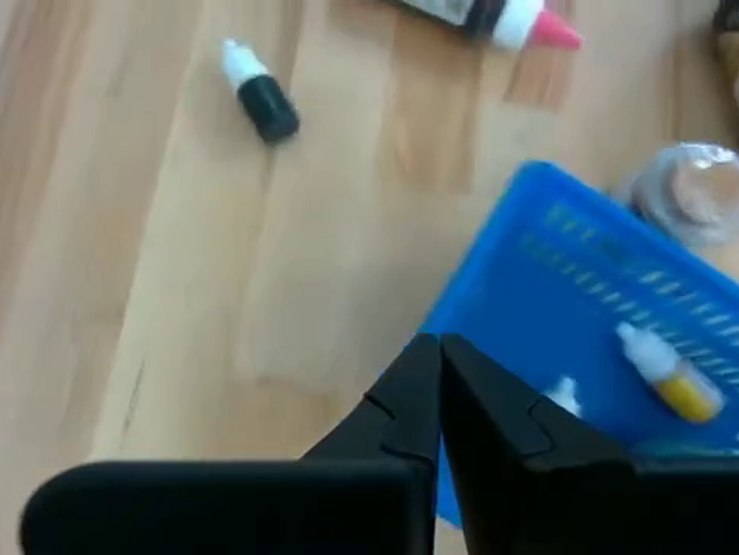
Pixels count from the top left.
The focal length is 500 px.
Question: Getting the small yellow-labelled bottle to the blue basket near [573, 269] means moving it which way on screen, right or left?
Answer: Left.

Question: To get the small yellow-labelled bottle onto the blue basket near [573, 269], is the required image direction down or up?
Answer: Up.

